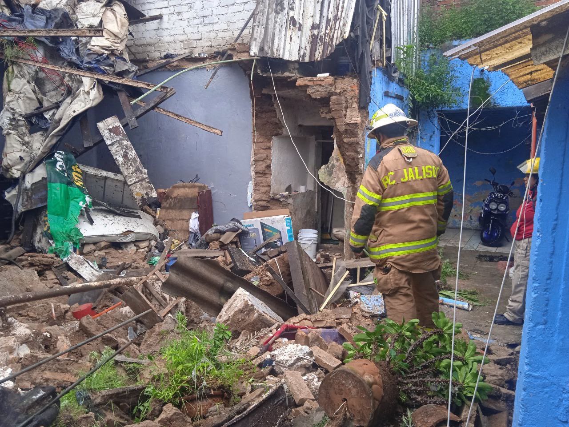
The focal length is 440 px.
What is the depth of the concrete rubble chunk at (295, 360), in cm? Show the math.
Opposite edges: (271, 357), (314, 357)
Actual span ~ 35.4 cm
Span in pixels = 314 - 271 = 43 px
Distance = focal length * actual span / span in pixels = 440 * 35.4 / 43 = 362.2 cm
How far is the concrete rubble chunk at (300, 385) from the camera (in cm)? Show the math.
Opposite edges: (285, 370), (304, 403)
Actual span ~ 27.5 cm
Span in pixels = sqrt((304 - 285)**2 + (403 - 370)**2) = 38 px
Distance = focal length * actual span / span in pixels = 440 * 27.5 / 38 = 318.4 cm
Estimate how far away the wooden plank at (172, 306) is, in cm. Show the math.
Opposite edges: (160, 316), (179, 297)
Actual span ~ 31.1 cm
Span in pixels = sqrt((179 - 160)**2 + (316 - 297)**2) = 27 px
Distance = focal length * actual span / span in pixels = 440 * 31.1 / 27 = 506.8 cm
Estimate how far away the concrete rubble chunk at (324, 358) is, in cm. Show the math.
Opposite edges: (310, 347), (340, 365)
Actual span ~ 27.4 cm
Span in pixels = sqrt((340 - 310)**2 + (365 - 347)**2) = 35 px
Distance = focal length * actual span / span in pixels = 440 * 27.4 / 35 = 344.5 cm
